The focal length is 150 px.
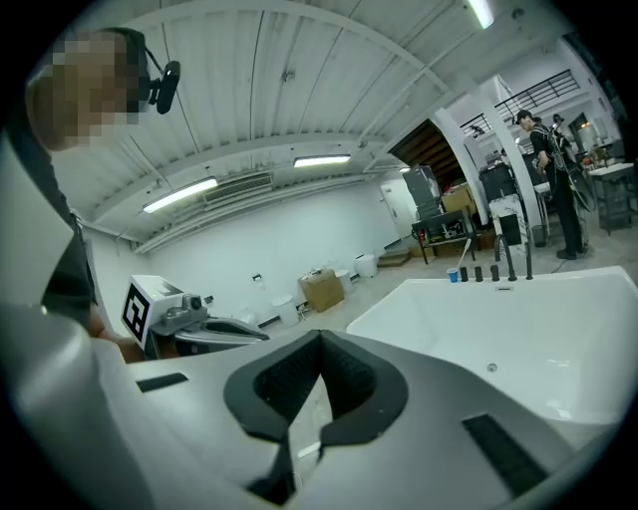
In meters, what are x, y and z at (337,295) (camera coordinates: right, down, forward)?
(0.309, 0.743, 2.799)

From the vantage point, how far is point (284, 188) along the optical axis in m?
3.088

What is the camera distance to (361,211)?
413.8cm

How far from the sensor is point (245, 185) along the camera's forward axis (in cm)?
244.7

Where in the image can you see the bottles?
[478, 273]

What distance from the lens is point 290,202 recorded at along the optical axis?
3454 millimetres

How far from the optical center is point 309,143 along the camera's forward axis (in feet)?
6.670

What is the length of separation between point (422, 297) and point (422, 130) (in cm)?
366.8

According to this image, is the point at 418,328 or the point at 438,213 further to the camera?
the point at 438,213

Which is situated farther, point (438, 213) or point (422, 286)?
point (438, 213)

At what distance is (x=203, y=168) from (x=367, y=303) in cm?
331.6

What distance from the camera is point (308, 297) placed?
116.87 inches

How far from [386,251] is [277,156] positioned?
3.698 metres

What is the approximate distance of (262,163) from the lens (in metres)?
2.339

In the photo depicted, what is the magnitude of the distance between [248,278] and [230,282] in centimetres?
39.1

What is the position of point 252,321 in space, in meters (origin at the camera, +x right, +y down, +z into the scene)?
(-1.225, 1.164, 2.441)

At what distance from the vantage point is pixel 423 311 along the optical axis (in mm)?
1004
